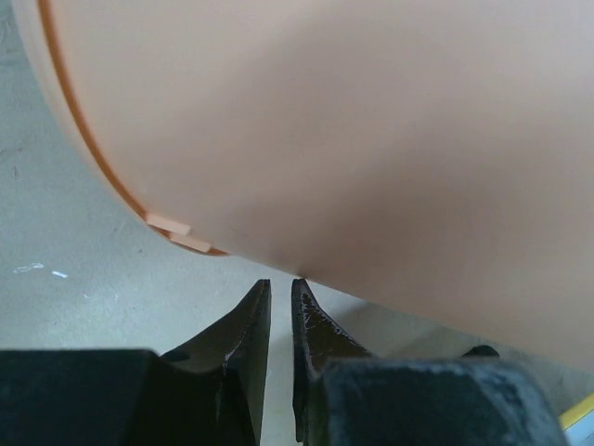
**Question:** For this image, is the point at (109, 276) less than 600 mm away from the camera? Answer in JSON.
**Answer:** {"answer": true}

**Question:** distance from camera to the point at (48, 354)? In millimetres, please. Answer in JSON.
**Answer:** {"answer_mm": 33}

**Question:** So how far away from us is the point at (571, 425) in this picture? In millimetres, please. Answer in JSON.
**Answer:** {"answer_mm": 188}

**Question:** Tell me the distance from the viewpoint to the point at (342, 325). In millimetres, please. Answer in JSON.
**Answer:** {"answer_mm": 302}

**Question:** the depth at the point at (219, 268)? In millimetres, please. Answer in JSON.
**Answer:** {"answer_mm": 277}

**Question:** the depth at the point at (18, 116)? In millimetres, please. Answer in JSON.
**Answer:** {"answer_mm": 244}

